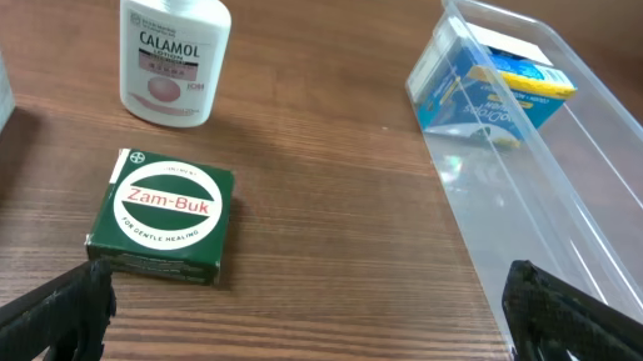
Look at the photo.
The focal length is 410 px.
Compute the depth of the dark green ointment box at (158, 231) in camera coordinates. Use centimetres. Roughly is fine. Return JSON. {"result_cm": 21}
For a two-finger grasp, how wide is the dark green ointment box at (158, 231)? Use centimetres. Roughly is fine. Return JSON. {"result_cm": 6}
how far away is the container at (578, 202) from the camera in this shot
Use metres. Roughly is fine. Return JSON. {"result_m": 0.22}
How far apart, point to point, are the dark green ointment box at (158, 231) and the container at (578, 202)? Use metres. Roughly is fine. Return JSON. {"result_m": 0.22}
